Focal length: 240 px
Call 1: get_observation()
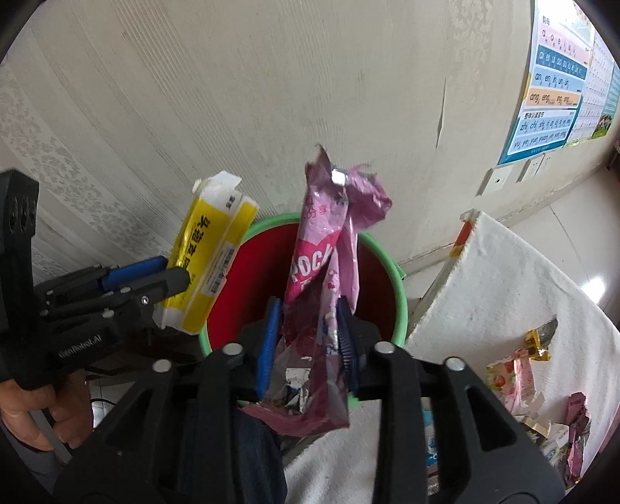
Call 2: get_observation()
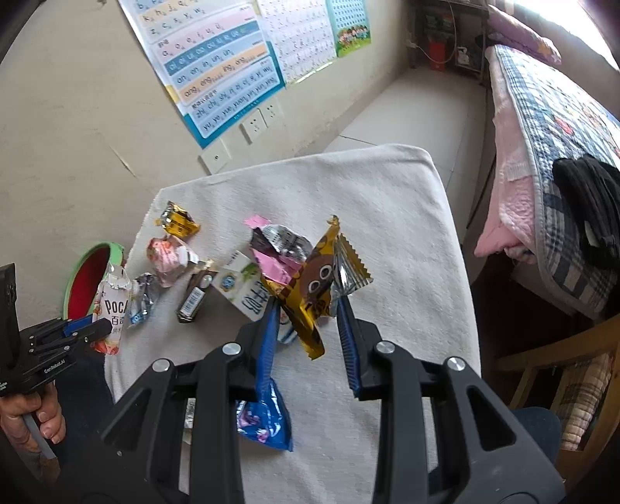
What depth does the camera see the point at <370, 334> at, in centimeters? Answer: 8.6
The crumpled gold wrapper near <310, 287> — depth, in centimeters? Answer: 11.8
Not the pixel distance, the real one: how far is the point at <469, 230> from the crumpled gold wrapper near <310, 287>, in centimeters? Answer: 74.9
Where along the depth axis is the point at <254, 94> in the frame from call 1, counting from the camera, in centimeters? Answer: 18.8
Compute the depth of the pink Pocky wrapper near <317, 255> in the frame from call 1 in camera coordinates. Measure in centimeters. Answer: 11.1
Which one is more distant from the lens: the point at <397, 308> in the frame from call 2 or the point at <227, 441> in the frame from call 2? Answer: point at <397, 308> in the frame from call 2
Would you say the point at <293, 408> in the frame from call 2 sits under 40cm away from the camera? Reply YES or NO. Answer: YES
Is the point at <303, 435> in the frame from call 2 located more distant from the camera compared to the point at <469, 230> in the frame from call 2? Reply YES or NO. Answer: NO
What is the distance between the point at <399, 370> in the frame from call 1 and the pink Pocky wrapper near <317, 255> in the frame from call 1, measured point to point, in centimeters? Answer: 6.4
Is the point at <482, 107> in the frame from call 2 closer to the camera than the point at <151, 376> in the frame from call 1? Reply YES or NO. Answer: NO
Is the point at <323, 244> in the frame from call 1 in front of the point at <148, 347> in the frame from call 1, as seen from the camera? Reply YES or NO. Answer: YES
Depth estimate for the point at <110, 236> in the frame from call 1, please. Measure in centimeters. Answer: 27.2
